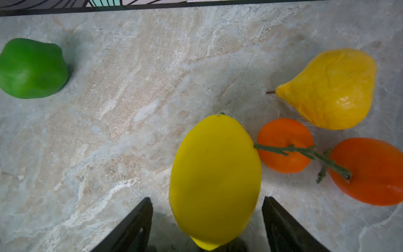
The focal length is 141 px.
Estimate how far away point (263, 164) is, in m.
0.14
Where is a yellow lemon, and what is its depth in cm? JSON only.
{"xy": [214, 174], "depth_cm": 8.8}
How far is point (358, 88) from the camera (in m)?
0.09
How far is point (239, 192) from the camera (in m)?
0.09
